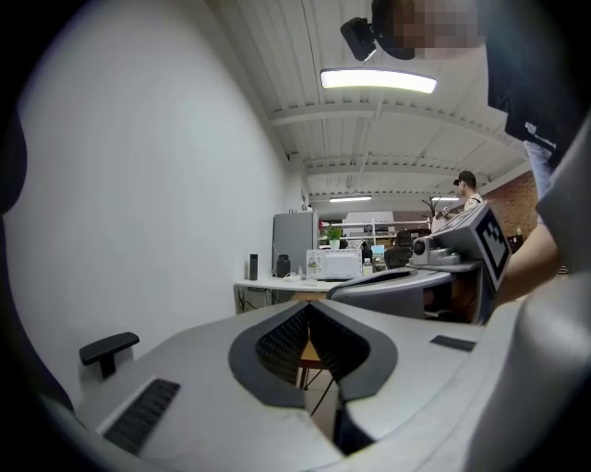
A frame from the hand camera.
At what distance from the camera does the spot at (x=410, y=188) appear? ~3.36 m
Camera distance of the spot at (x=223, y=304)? ~0.80 m
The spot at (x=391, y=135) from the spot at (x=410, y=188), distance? ~2.29 m
